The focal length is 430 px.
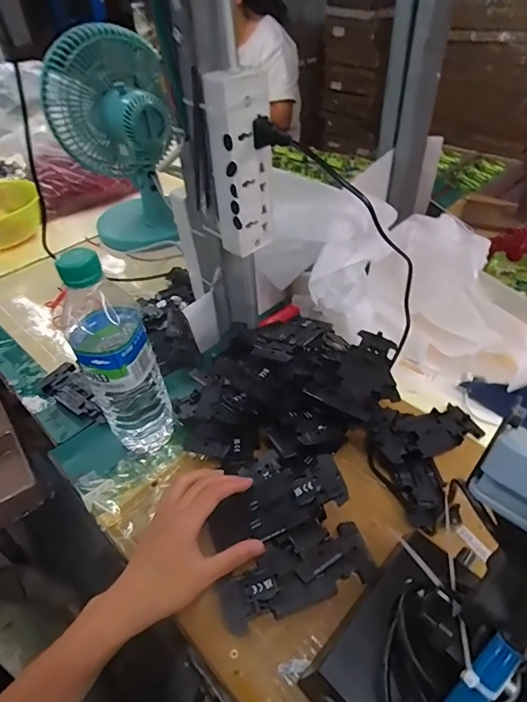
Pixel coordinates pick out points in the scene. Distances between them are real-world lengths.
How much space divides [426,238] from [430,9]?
0.927 feet

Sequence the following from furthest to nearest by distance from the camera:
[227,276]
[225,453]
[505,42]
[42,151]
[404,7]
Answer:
[505,42] → [42,151] → [404,7] → [227,276] → [225,453]

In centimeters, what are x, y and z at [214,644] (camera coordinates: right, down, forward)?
(-3.7, 22.6, 33.2)

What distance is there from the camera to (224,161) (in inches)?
15.41

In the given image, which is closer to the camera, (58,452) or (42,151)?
(58,452)

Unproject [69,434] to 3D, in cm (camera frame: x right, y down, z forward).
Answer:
(-21.5, 9.3, 48.1)

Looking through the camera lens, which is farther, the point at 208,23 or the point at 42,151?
the point at 42,151

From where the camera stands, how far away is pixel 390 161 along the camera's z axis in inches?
26.64

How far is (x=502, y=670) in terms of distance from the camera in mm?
202

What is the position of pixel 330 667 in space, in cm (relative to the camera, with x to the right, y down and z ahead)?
(4.3, 20.5, 28.0)

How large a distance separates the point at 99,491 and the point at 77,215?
656mm

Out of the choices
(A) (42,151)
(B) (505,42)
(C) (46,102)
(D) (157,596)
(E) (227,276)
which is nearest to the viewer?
(D) (157,596)

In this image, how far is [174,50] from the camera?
0.365m

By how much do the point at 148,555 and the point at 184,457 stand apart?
0.392 ft

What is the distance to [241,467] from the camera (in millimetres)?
432

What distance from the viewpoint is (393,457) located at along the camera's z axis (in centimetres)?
41.2

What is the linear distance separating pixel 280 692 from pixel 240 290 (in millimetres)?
385

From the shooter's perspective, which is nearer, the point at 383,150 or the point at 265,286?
the point at 265,286

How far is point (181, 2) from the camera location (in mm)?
332

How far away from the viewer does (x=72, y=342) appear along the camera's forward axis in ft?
1.258

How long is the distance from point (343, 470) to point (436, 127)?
2587 mm

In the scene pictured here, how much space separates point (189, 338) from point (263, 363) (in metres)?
0.141

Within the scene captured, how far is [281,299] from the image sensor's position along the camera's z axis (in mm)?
645
